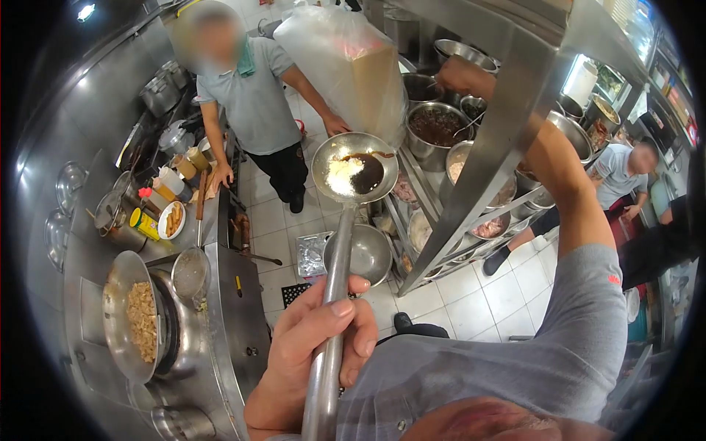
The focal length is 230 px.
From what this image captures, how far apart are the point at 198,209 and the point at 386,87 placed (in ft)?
2.880

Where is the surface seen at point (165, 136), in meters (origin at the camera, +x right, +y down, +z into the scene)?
(-1.226, -0.392, 0.978)

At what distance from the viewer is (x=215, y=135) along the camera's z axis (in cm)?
86.7

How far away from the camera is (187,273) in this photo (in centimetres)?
71.6

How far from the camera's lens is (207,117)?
2.693 ft

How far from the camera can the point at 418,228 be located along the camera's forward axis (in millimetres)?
645

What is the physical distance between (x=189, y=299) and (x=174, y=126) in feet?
3.525

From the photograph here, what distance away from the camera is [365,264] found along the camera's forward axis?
1160 millimetres

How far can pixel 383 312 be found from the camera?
1.296 metres

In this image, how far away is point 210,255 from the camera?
29.41 inches

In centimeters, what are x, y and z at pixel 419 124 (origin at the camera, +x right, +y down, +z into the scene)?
(10.9, -13.7, 39.1)

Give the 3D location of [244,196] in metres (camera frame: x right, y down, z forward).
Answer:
(-1.011, -0.022, 1.788)

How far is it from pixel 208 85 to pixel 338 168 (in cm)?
86.0

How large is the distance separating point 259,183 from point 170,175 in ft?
3.588

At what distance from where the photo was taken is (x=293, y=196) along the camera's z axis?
5.167 ft

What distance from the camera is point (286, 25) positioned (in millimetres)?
255

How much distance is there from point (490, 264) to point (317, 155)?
5.004 feet
